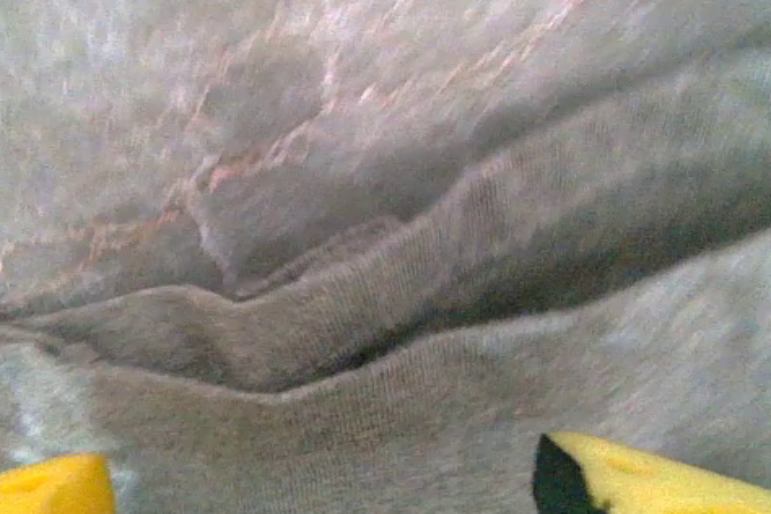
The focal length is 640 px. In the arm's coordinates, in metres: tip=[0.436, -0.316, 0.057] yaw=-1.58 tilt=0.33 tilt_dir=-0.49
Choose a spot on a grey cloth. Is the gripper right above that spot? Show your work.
Grey cloth: pixel (615, 270)
Going straight down, the gripper lands at: (294, 374)
Gap right in the picture ~ 0.068 m
Gap up in the picture ~ 0.019 m
Picture right, in the arm's axes = (cos(yaw), sin(yaw)) = (cos(-1.58), sin(-1.58)) = (-0.009, -1.000)
Picture up, in the arm's axes = (-sin(yaw), cos(yaw)) = (1.000, -0.009)
Move = gap right * picture right + gap up * picture up = 0.068 * (-0.009, -1.000) + 0.019 * (1.000, -0.009) = (0.018, -0.068) m
New position = tip + move = (0.436, -0.316) + (0.018, -0.068) = (0.454, -0.384) m
Distance to move = sqrt(0.018**2 + (-0.068)**2) = 0.070 m
Lined up (within 0.02 m)? 0.070 >= 0.02, so no
